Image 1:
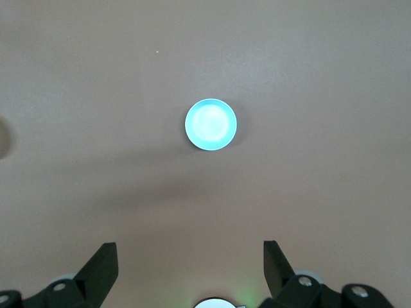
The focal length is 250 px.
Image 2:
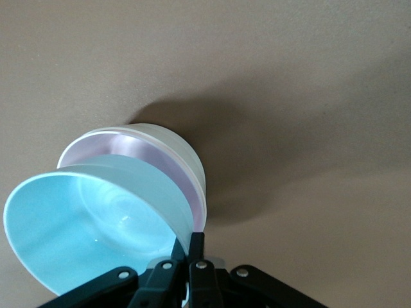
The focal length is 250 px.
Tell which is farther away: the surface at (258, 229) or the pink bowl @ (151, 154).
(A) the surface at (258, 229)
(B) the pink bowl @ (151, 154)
(A) the surface at (258, 229)
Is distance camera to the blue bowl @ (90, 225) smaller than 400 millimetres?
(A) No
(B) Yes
(B) Yes
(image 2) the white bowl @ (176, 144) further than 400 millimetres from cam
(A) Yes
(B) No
(B) No
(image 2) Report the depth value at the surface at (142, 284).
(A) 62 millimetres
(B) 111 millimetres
(B) 111 millimetres
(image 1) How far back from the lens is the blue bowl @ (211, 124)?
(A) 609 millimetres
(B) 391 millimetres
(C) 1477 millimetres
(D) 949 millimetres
(A) 609 millimetres
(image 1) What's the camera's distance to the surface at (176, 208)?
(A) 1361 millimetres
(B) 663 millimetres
(B) 663 millimetres
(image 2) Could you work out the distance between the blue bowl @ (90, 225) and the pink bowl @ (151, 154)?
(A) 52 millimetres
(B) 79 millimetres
(B) 79 millimetres
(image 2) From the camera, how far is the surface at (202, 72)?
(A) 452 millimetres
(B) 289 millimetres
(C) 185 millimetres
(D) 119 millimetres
(C) 185 millimetres
